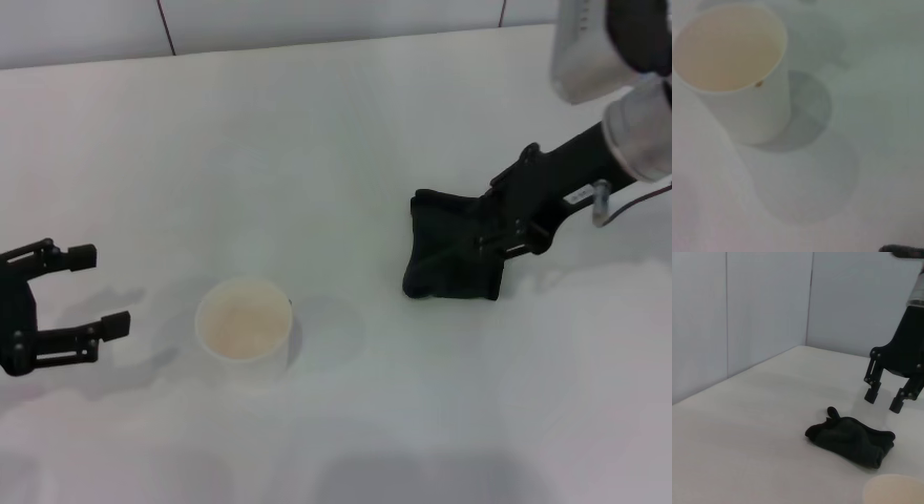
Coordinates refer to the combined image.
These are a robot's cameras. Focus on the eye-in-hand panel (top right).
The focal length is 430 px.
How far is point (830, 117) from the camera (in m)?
0.345
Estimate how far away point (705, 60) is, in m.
0.304
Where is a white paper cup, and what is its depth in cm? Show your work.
Position in the image: (736, 73)
Edge pixels: (700, 14), (790, 118)
Apparent size = sqrt((790 - 700)^2 + (118 - 14)^2) = 138 px
Real size: about 10.1 cm
Distance = focal length * real size / apparent size = 430 * 10.1 / 138 = 31.5 cm
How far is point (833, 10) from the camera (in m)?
0.417
